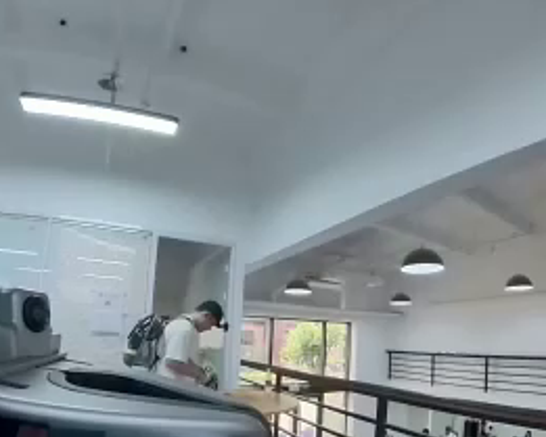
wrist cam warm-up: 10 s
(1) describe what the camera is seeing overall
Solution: It's an indoor space with white walls and a sloped white ceiling, seen from a low angle. A person in a cap and light t-shirt with a backpack is looking down near a dark railing, with windows behind showing greenery. A long bright light hangs at upper left, dome-shaped pendant lamps hang on the right, and part of some grey and black equipment fills the lower left.
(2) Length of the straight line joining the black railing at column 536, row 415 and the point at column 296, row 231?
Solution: 2.31 metres.
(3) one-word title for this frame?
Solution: Mezzanine
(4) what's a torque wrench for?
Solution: It tightens a bolt or nut to a set torque so it's neither too loose nor overtightened.
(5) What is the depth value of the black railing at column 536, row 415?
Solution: 0.91 metres.
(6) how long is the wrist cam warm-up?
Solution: 10 seconds
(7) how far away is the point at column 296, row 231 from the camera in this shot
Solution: 2.95 metres.
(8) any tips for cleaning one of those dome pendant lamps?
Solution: Switch it off and let it cool, then steady the shade with one hand and wipe it gently with a soft dry cloth.
